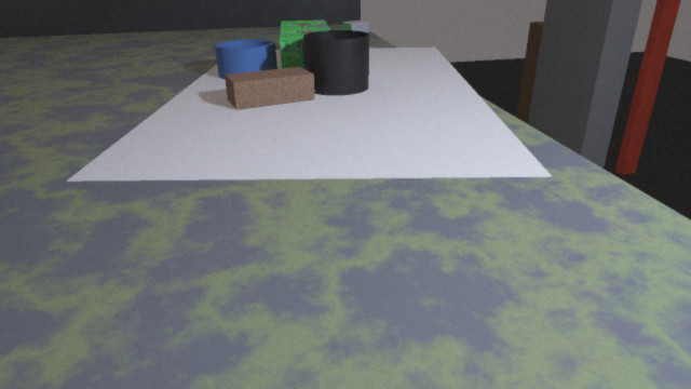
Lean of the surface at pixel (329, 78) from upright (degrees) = 1
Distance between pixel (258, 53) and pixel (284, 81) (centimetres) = 15.4
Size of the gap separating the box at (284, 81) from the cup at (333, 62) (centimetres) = 0.8
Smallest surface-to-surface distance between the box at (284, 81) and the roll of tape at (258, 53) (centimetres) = 10.0
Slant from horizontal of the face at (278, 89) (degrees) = 90
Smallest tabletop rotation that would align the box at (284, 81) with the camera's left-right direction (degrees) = 24
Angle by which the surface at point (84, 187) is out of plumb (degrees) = 90
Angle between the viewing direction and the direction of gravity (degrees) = 64
